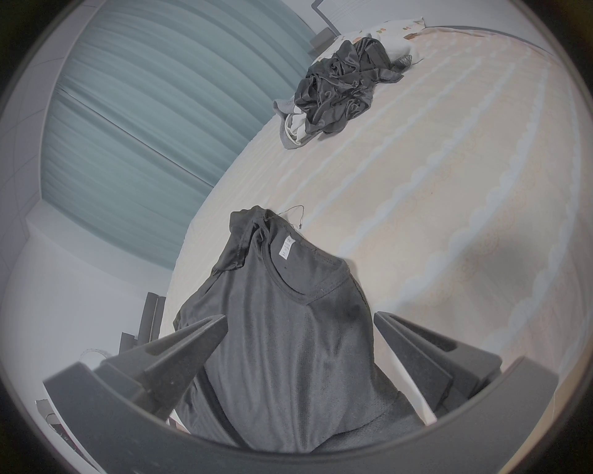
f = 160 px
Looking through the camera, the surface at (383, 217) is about 6.0in away.
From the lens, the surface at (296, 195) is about 11.0in away.
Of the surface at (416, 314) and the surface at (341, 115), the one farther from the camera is the surface at (341, 115).
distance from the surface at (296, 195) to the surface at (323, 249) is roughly 5.1in
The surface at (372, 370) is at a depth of 3.6in.
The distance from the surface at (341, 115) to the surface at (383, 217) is 10.1in.
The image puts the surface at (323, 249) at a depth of 7.5in.
